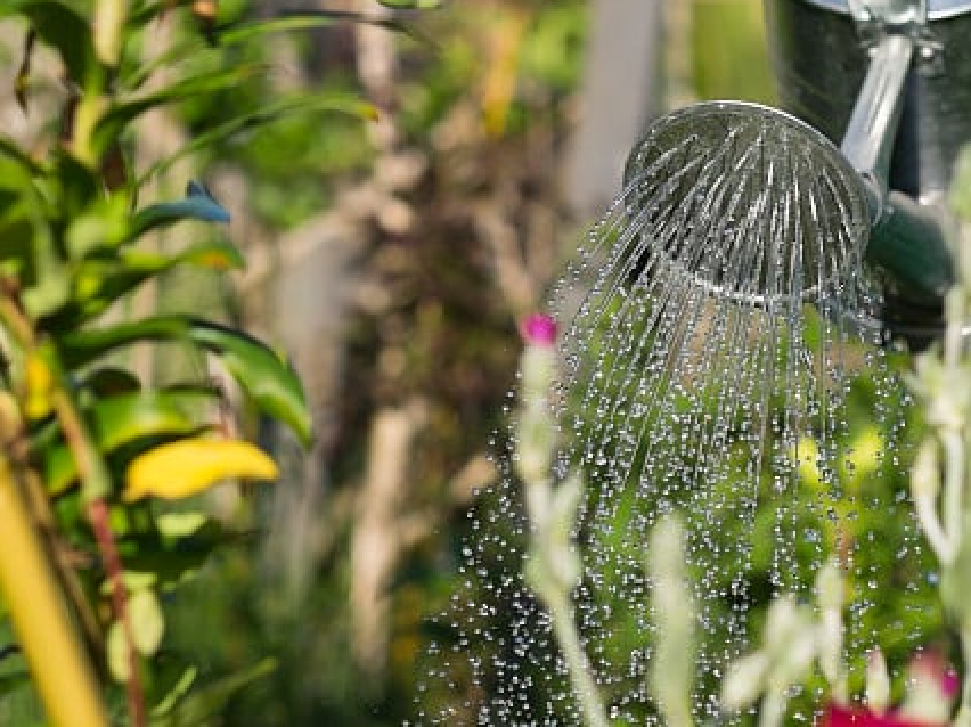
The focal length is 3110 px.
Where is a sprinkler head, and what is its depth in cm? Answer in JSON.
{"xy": [748, 206], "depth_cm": 147.3}
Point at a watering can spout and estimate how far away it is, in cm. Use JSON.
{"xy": [890, 208], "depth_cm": 148.5}
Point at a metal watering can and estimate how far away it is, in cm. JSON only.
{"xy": [935, 17], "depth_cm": 154.3}
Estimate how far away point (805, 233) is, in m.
1.481
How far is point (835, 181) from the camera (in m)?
1.420
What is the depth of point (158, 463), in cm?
119.9
